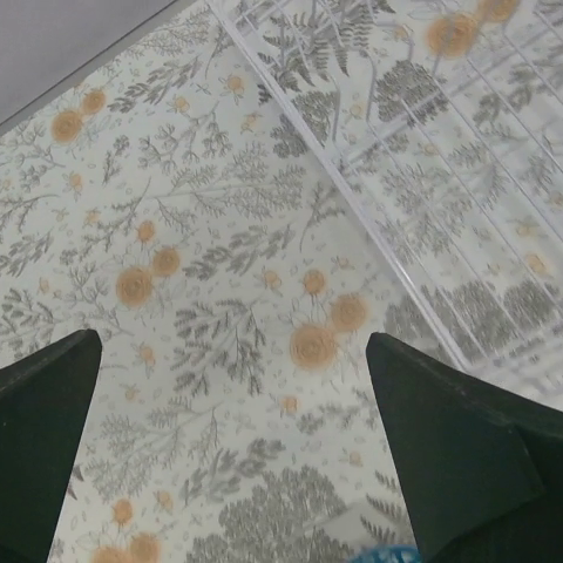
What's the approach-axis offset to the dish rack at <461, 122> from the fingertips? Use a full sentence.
Measured along the approach axis, the fingertips are short of the dish rack at <461, 122> by 26.1 cm.

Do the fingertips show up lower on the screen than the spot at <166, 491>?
No.

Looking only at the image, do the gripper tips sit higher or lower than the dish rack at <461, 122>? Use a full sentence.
In the image, the gripper tips appear lower than the dish rack at <461, 122>.

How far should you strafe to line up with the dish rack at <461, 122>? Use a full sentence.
In the left-right direction, the dish rack at <461, 122> is displaced from the claw by 18.4 cm right.

